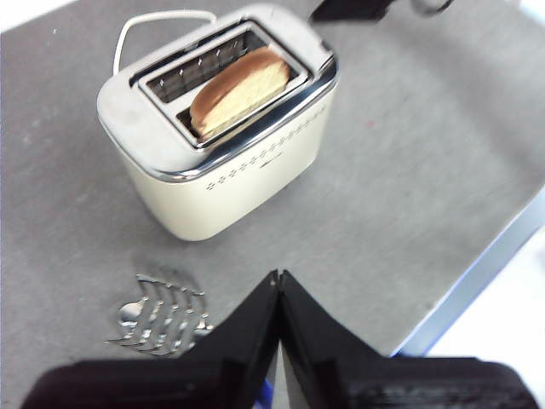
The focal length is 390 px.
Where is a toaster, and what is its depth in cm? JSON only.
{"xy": [231, 175], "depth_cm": 39.9}
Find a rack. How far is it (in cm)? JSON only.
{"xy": [163, 313], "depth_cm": 47.0}
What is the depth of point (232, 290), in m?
0.490
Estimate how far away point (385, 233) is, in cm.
54.2
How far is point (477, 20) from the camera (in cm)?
76.0
